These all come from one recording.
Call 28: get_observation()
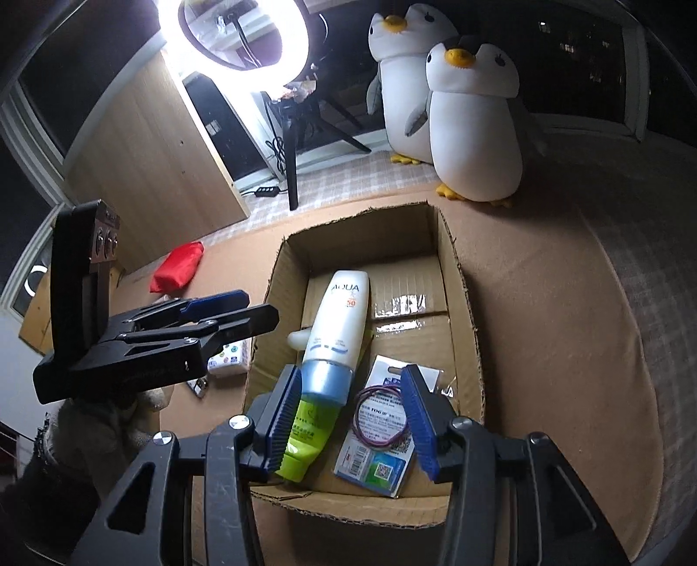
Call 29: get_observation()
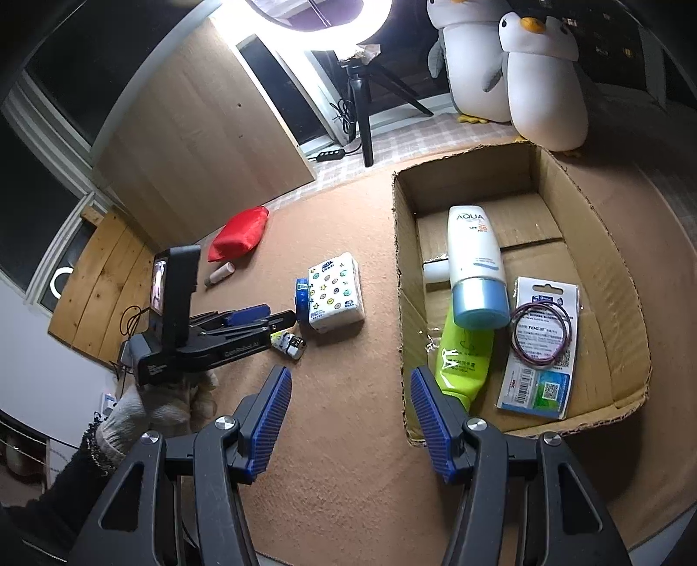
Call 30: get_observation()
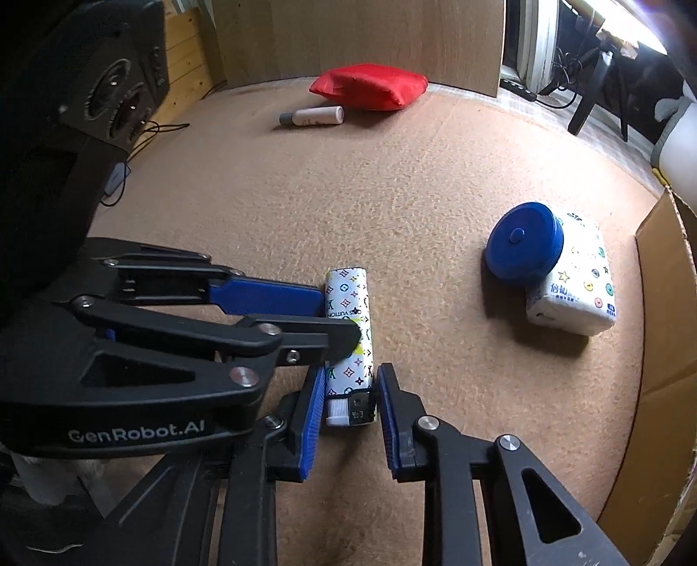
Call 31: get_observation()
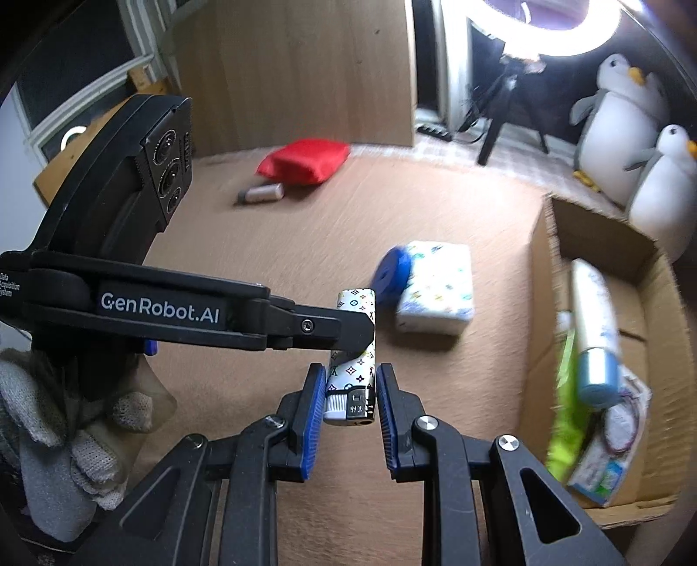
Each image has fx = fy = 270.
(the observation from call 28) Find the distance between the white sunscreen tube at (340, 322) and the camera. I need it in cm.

~23.3 centimeters

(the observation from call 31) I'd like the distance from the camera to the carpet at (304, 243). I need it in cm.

~28.1 centimeters

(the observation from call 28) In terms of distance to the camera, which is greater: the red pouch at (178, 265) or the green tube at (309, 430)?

the red pouch

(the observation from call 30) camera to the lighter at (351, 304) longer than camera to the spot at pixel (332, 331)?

yep

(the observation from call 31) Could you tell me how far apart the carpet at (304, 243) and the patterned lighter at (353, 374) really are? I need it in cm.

~19.8 centimeters

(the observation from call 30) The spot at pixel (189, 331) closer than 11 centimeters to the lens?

yep

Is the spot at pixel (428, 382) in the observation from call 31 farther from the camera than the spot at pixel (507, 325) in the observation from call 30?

yep

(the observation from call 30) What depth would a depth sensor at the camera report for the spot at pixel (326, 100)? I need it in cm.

~27.2 centimeters

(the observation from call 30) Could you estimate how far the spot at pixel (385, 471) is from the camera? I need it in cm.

~10.8 centimeters

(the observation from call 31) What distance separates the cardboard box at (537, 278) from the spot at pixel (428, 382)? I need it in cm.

~13.2 centimeters

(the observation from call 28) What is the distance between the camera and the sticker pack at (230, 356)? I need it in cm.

~27.1 centimeters

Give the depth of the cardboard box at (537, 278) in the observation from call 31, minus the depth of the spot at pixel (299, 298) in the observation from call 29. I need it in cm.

-8.1 centimeters

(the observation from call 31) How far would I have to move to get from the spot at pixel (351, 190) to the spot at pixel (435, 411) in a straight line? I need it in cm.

~27.4 centimeters

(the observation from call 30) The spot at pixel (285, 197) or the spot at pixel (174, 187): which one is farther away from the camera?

the spot at pixel (174, 187)

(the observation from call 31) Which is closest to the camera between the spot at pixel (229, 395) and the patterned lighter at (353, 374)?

the patterned lighter at (353, 374)

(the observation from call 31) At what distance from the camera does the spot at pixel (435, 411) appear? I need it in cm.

~17.0 centimeters

